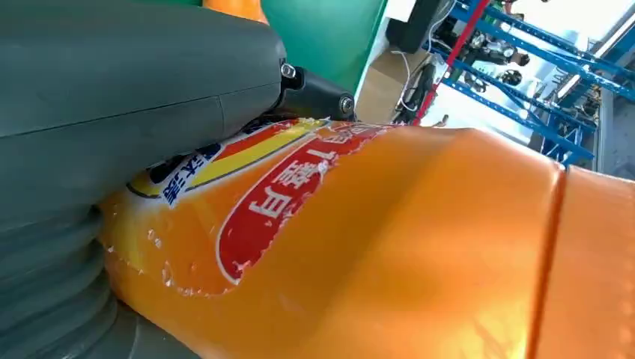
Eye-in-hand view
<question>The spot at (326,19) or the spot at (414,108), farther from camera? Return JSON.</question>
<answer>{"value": "spot at (414,108)"}</answer>
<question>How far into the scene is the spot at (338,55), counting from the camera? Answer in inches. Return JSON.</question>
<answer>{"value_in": 27.1}</answer>
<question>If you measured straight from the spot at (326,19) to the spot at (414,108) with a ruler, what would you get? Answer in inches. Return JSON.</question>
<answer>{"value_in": 20.1}</answer>
